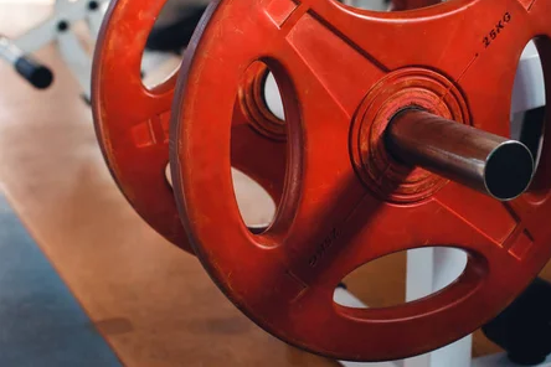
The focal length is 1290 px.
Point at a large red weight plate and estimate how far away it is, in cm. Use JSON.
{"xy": [350, 117], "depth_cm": 120.8}
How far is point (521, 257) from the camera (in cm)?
130.9
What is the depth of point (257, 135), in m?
1.552
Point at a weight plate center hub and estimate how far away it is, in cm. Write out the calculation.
Location: (379, 120)
Edge pixels: (376, 195), (425, 68)
Apparent size = sqrt((425 - 376)^2 + (195 - 68)^2) = 136 px
Real size: about 13.0 cm
Distance from the camera = focal length * real size / apparent size = 1290 * 13.0 / 136 = 123.3 cm
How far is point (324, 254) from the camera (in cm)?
121.5
